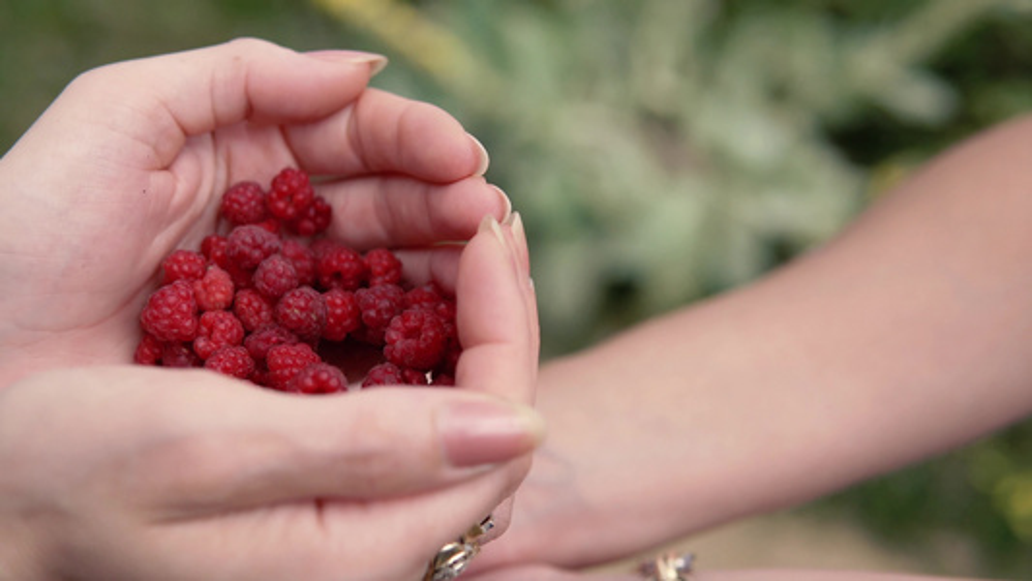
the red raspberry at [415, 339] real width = 1.3 cm
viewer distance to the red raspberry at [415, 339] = 26.5 cm
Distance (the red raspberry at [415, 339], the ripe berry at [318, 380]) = 2.5 cm
